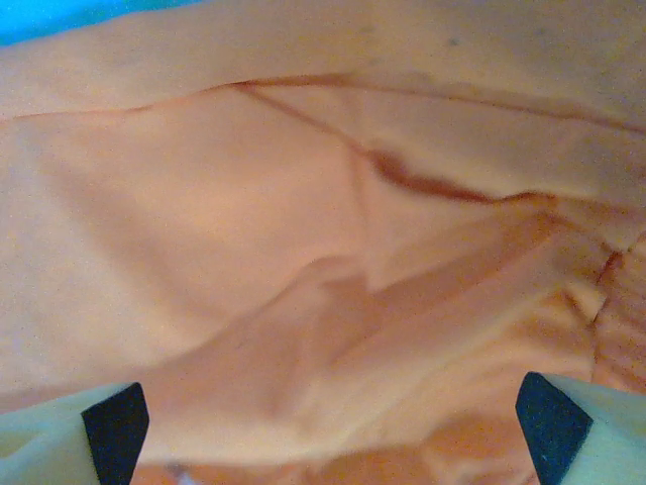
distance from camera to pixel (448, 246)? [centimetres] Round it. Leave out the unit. 13
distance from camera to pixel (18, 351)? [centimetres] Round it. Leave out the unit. 24
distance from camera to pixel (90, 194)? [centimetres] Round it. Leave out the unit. 19
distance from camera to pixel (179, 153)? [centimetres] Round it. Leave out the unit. 17
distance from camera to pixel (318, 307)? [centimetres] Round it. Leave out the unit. 15
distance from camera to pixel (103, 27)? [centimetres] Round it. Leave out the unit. 18
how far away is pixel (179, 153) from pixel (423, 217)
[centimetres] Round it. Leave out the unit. 11
